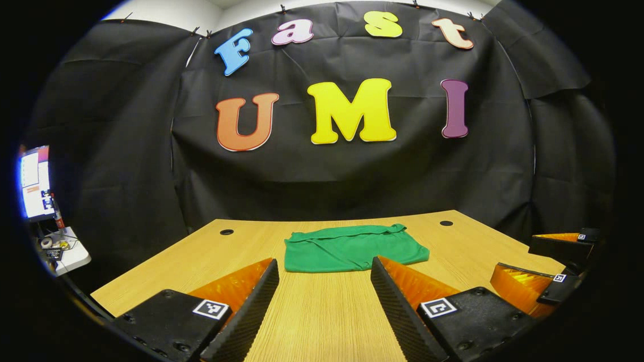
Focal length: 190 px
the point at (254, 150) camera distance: 27.2 inches
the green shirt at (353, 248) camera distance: 18.5 inches
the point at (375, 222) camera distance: 26.4 inches
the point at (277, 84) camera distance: 25.8 inches
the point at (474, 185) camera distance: 24.8 inches
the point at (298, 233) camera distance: 23.6 inches
